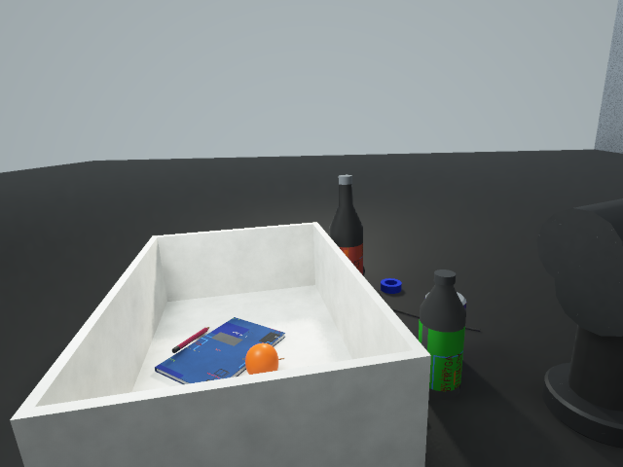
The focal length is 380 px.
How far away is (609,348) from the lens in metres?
0.482

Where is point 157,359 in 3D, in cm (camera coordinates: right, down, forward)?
(-28.6, 23.4, 70.3)

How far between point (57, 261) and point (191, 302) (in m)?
0.666

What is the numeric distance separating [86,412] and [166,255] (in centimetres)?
58.9

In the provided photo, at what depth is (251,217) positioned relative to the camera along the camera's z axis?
5.879 ft

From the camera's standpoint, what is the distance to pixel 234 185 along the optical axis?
281.3 centimetres

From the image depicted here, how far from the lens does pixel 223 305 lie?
35.79 inches

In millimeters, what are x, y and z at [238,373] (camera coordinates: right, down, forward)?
(-126, 239, 648)

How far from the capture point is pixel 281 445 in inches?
15.62

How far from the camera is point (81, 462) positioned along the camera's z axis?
35.9 centimetres

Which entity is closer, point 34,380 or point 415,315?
point 34,380

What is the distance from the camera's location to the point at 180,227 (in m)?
1.665

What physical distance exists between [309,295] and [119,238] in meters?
0.968

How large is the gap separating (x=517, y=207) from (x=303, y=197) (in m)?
1.108

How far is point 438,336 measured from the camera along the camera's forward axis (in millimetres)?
551

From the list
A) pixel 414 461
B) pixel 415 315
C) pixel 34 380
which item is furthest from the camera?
pixel 415 315

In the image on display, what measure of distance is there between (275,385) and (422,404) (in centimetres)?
16.8

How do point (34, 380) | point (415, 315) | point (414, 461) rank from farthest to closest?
point (415, 315)
point (34, 380)
point (414, 461)

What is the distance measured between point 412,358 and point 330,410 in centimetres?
10.1

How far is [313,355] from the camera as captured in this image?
69.6 centimetres

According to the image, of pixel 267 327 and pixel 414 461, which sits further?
pixel 267 327

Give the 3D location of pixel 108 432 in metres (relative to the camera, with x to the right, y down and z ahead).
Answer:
(-0.190, 0.187, 0.356)

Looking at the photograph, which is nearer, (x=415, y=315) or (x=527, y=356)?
(x=527, y=356)
